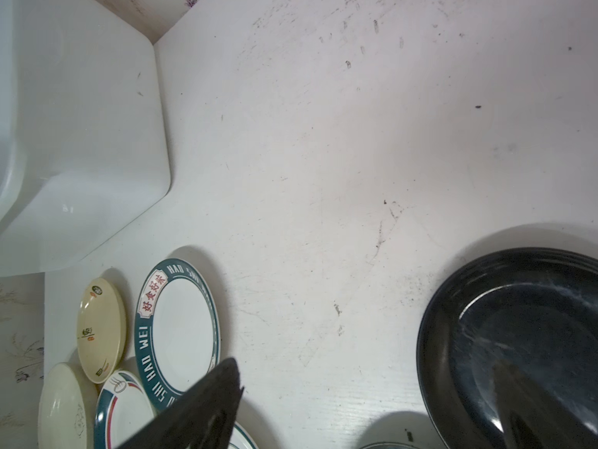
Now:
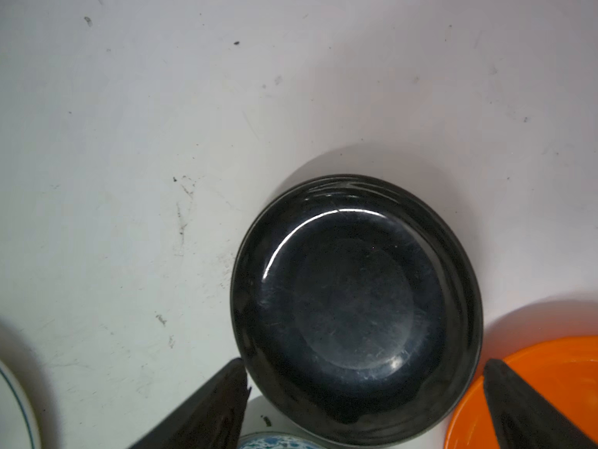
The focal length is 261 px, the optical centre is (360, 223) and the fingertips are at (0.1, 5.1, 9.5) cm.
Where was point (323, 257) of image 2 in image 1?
[519, 317]
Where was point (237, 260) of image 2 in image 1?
[438, 293]
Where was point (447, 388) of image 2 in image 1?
out of view
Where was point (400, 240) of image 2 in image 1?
out of view
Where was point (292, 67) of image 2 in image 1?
[531, 138]
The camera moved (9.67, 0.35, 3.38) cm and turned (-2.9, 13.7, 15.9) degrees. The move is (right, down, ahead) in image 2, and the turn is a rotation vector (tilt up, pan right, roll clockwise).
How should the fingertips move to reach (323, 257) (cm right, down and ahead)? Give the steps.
Same point in image 1: (519, 317)
Lens distortion: small
Without the rotation = (519, 317) rotated by (2.9, -13.7, -15.9) degrees = (457, 260)
Shift in x = 457 − 323 = 134 px
Pixels from centre = 457 − 360 = 97 px
Depth = (focal length × move right − pixels from centre × move ahead) ÷ shift = (261 × 9.67 − 97 × 3.38) ÷ 134 = (2523.87 − 327.86) ÷ 134 = 2196.01 ÷ 134 = 16.4 cm
Right of the camera ≈ -2.3 cm
Down from the camera ≈ 1.9 cm
From the fingertips = (right, down, depth) − fingertips = (-2.3, 1.9, 16.4) − (0.1, 5.1, 9.5) = (-2.4, -3.2, 6.9) cm
Between the fingers? no
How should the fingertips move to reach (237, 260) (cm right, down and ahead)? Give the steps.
Same point in image 1: (438, 293)
Lens distortion: small
Without the rotation = (438, 293) rotated by (2.9, -13.7, -15.9) degrees = (387, 262)
Shift in x = 387 − 237 = 150 px
Pixels from centre = 387 − 360 = 27 px
Depth = (focal length × move right − pixels from centre × move ahead) ÷ shift = (261 × 9.67 − 27 × 3.38) ÷ 150 = (2523.87 − 91.26) ÷ 150 = 2432.61 ÷ 150 = 16.2 cm
Right of the camera ≈ -7.6 cm
Down from the camera ≈ 2.1 cm
From the fingertips = (right, down, depth) − fingertips = (-7.6, 2.1, 16.2) − (0.1, 5.1, 9.5) = (-7.7, -3.0, 6.7) cm
Between the fingers? no
